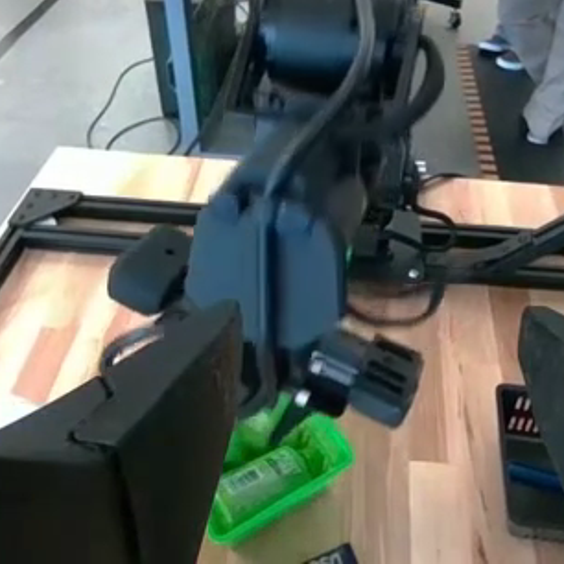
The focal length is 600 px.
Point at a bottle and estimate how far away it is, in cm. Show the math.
Location: (275, 474)
Edge pixels: (243, 464), (268, 503)
Span in the image = √((268 − 243)² + (503 − 464)²) = 46 px
Real span ≈ 3.2 cm
Distance from the camera = focal length × real span ÷ span in the image = 600 × 3.2 ÷ 46 = 41.7 cm
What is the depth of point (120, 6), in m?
3.282
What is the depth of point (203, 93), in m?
1.916
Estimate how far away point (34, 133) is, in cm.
236.2
